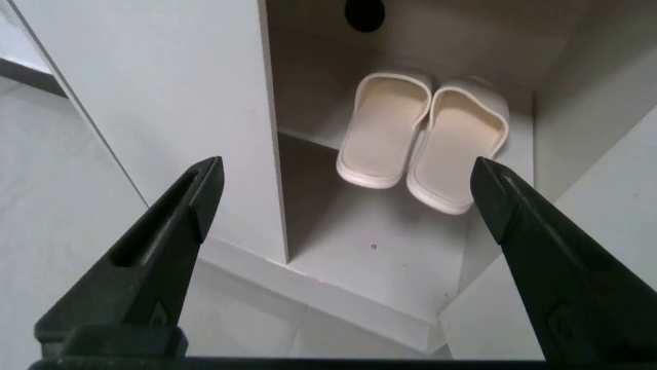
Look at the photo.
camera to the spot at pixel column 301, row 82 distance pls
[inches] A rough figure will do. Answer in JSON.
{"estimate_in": 18}
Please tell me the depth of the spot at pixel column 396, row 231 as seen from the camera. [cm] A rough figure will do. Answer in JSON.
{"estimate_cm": 55}
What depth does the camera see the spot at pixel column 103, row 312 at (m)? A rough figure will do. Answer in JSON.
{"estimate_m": 0.07}
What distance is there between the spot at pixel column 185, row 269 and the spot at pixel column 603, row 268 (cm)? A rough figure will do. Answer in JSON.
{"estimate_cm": 10}
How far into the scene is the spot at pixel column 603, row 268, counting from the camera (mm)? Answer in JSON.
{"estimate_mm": 75}
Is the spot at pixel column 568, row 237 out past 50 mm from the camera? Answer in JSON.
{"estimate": true}
